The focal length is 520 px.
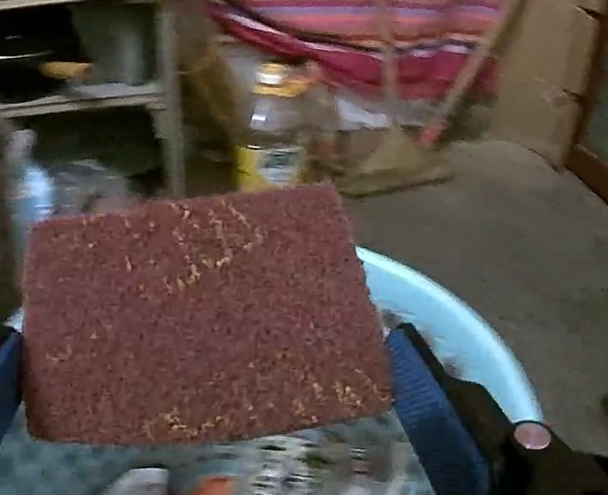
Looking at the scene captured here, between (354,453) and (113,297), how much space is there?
0.256 metres

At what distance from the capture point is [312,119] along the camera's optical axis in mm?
1169

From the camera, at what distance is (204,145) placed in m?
1.219

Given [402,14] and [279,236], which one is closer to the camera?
[279,236]

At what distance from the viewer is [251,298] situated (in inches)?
4.71

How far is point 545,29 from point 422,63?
427 millimetres

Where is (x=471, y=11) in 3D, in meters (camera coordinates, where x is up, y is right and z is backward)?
(0.638, 0.498, -1.315)

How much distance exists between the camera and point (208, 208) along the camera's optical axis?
13.0 cm

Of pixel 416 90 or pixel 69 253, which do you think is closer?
pixel 69 253

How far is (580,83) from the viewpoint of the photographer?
1.336 m

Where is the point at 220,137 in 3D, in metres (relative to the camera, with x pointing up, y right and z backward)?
(0.250, -0.188, -1.161)

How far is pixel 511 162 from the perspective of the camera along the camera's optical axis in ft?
4.877

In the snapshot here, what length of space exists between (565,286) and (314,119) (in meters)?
0.704

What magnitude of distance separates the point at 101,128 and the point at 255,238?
3.294 feet

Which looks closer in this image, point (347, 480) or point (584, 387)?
point (347, 480)

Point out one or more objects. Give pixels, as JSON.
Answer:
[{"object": "basket", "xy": [471, 307]}]

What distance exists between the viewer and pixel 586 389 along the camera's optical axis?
870 mm

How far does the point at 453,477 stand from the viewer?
0.271ft
